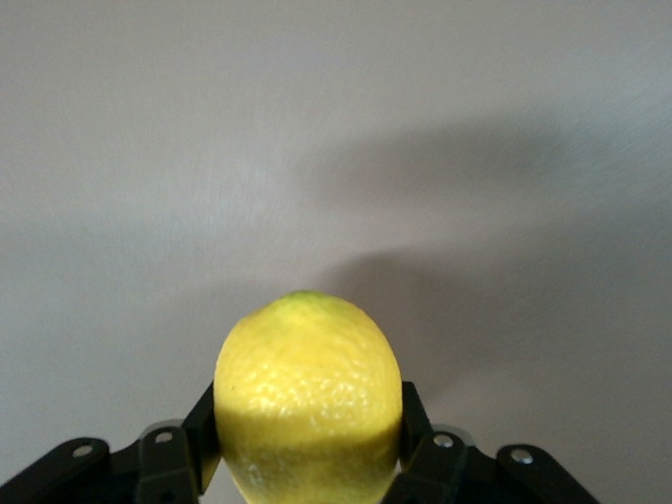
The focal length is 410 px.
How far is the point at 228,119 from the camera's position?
0.595ft

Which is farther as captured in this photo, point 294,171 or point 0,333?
point 0,333

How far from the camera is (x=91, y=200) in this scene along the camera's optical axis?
0.19 metres

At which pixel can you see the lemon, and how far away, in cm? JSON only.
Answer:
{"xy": [308, 394], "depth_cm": 11.2}

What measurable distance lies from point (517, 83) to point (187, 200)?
0.504 ft

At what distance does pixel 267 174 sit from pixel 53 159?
0.10 meters

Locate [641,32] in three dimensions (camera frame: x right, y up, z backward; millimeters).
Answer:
(120, 89, -160)

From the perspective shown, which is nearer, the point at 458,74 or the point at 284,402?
the point at 284,402

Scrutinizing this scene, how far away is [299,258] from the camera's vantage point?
191mm

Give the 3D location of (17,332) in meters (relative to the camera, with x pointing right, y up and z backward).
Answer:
(-0.170, -0.040, -0.213)

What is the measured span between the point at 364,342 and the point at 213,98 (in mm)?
128

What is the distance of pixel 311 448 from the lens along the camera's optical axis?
110mm

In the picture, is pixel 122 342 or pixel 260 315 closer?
pixel 260 315

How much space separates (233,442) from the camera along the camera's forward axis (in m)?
0.12

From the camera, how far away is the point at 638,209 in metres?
0.17

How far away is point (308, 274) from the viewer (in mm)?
192

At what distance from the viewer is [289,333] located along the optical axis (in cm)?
12.1

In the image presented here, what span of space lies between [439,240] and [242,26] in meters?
0.13
